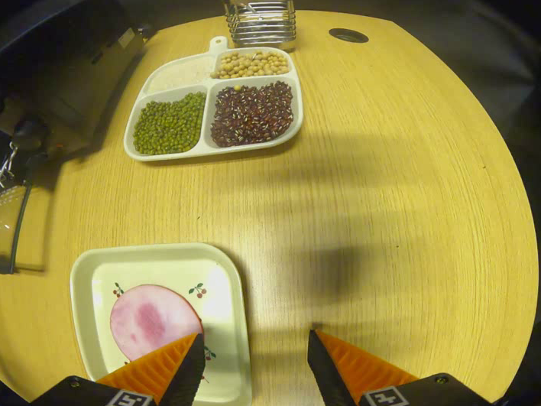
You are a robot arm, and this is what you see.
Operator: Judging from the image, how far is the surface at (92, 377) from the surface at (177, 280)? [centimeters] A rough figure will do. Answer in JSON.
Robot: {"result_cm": 14}
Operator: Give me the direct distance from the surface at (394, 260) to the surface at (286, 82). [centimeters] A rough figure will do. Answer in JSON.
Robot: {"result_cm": 19}
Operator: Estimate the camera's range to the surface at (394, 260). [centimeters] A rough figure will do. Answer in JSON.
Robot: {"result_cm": 15}
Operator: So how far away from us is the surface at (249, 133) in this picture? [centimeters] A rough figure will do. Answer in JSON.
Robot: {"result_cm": 18}
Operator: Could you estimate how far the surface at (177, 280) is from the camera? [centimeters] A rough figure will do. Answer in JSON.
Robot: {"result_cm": 16}
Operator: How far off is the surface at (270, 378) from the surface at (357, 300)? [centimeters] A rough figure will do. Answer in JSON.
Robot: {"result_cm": 9}
